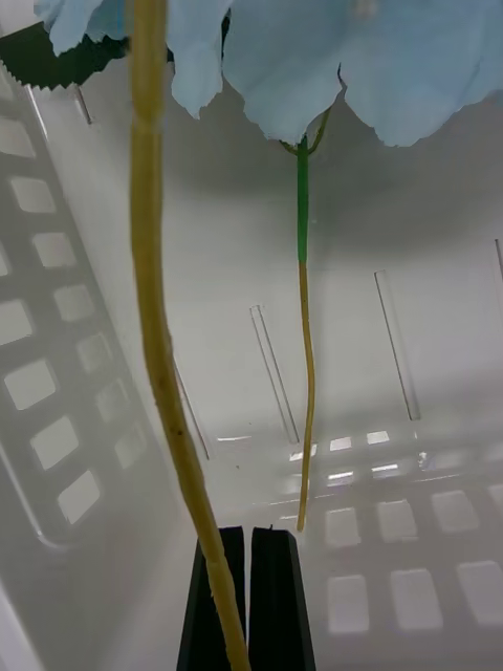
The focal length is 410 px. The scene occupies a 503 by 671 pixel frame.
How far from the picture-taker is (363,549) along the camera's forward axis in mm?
179

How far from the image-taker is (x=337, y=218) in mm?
181

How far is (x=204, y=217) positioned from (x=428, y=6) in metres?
0.120

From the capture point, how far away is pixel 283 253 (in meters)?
0.189

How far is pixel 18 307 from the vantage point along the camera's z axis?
6.30 inches

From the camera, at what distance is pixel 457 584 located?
0.497 ft

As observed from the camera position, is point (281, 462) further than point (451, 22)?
Yes

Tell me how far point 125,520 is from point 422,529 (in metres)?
0.134

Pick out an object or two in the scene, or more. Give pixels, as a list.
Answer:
- blue hydrangea (314, 51)

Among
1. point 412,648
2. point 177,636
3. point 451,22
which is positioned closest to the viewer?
point 451,22

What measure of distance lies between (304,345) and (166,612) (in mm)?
133

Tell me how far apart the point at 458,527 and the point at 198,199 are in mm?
184

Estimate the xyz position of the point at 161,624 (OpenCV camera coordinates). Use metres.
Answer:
(-0.037, 0.122, 0.172)

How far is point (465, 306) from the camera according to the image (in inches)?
7.09

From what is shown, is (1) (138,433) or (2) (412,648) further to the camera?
(1) (138,433)

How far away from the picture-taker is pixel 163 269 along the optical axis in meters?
0.200

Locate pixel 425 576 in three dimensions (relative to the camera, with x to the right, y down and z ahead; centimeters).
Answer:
(6.9, 9.4, 15.9)

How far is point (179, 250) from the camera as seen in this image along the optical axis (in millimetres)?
197
